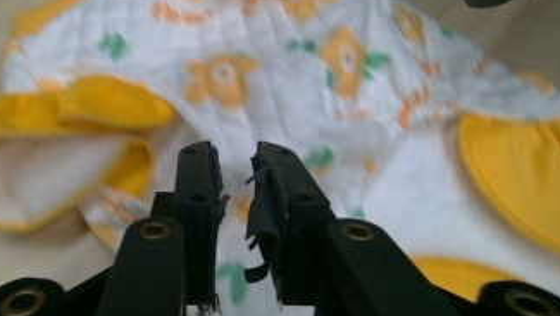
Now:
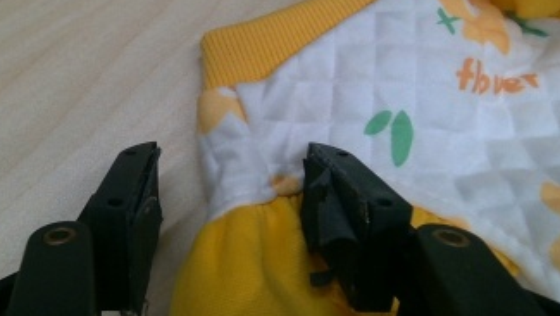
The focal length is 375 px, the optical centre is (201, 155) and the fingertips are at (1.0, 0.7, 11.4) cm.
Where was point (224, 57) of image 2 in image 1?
[15, 24]
